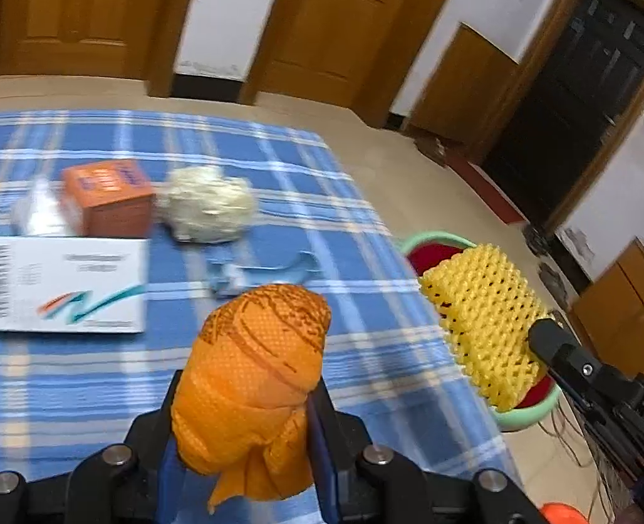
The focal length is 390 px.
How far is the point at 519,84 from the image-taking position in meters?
2.341

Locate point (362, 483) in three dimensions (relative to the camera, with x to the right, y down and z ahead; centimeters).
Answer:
(1.0, 4.6, 7.2)

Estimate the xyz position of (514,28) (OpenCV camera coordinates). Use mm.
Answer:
(1411, -1597, 2067)

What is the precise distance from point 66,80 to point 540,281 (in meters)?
2.609

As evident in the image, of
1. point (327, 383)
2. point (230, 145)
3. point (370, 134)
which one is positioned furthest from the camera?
point (370, 134)

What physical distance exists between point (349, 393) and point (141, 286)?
0.444ft

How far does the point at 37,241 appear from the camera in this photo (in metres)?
0.148

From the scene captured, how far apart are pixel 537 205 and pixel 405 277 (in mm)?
2609

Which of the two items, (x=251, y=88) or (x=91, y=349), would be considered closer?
(x=91, y=349)

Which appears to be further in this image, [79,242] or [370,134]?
[370,134]

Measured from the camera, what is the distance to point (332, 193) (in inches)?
14.95

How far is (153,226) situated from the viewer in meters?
0.249

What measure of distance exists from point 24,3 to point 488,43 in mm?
2606

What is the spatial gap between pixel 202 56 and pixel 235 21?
22.4 cm

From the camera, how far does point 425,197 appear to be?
6.187 ft

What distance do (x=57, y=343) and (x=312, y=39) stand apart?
2147 mm

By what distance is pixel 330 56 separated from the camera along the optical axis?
201.9cm

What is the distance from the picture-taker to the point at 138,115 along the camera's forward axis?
346 millimetres

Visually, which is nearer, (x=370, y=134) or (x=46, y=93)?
(x=46, y=93)

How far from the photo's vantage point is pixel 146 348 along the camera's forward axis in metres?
0.186

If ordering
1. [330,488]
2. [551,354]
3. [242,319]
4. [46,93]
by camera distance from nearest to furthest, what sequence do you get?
[330,488], [242,319], [551,354], [46,93]

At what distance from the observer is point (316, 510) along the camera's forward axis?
16.4 cm

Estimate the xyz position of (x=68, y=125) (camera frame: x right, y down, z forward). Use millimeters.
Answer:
(-232, -135, 290)
